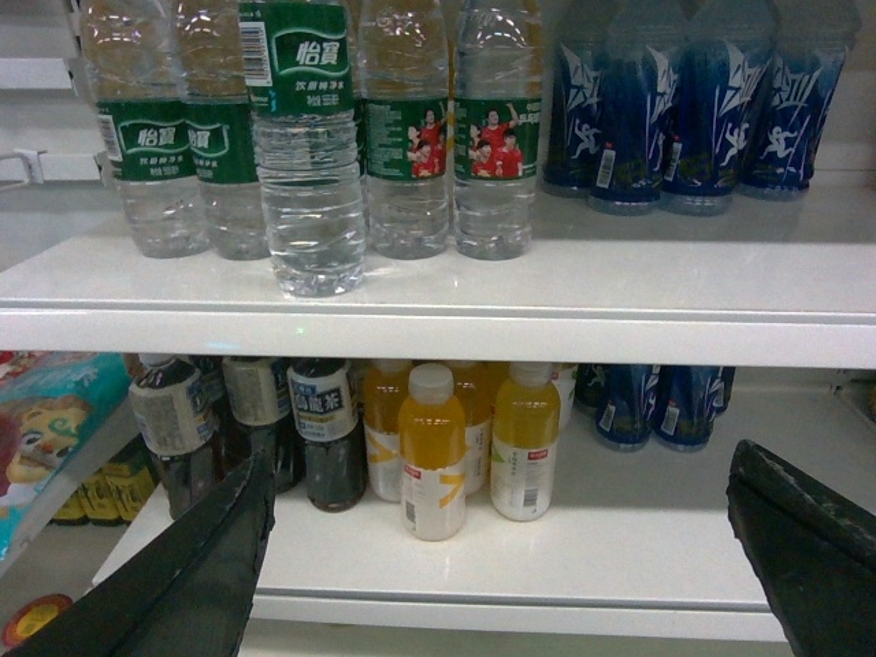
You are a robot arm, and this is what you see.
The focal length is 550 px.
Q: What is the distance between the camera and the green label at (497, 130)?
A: around 14.7 in
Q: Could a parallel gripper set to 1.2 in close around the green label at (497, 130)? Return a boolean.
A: false
